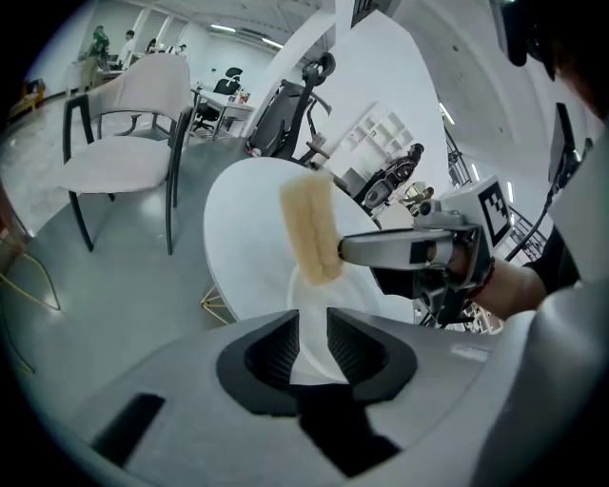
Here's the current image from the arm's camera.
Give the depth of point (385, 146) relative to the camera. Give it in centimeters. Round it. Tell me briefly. From where the picture was taken, point (385, 146) is about 234 centimeters away.
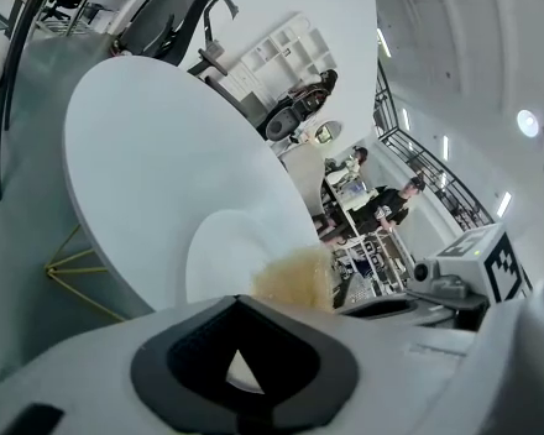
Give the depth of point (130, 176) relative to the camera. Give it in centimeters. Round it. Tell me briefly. From where the picture was taken, point (130, 176) is about 10 centimeters away.
